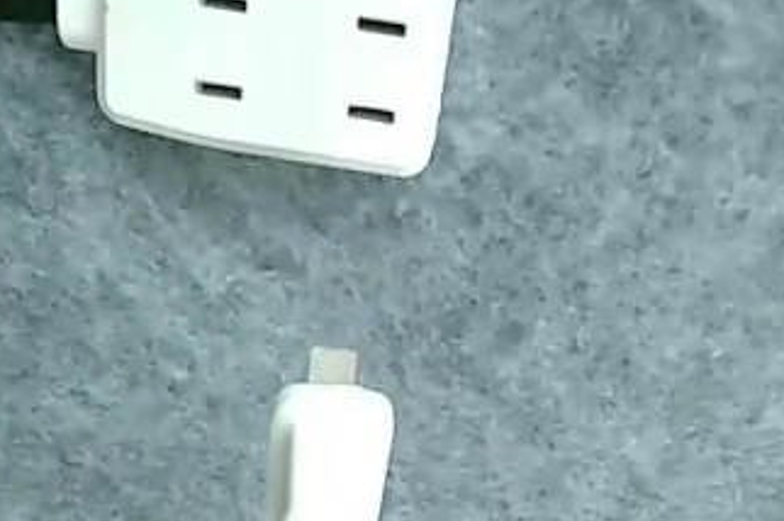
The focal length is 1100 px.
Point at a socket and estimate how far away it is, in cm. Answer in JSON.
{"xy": [273, 45], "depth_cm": 16.5}
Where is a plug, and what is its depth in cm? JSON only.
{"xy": [325, 463], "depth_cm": 13.4}
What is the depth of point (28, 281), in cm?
19.9
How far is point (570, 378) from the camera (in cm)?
20.6
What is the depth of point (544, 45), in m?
0.18
